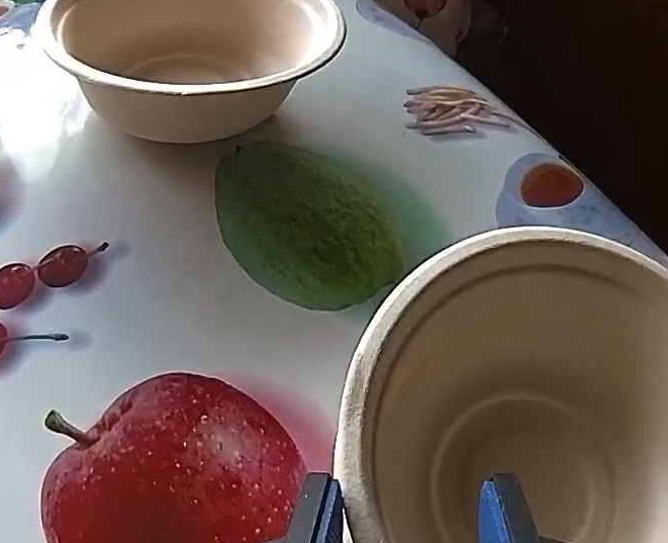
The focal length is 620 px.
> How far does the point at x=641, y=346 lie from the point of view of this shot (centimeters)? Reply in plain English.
The point at x=641, y=346 appears at a camera distance of 17.3 cm.
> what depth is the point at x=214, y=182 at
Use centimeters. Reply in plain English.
Looking through the camera, the point at x=214, y=182 is about 25.3 cm away.
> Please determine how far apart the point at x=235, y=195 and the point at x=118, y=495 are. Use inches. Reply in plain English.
Measured in 3D, the distance from the point at x=235, y=195 to the point at x=118, y=495 is 5.1 in.
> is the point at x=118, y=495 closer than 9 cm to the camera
No.
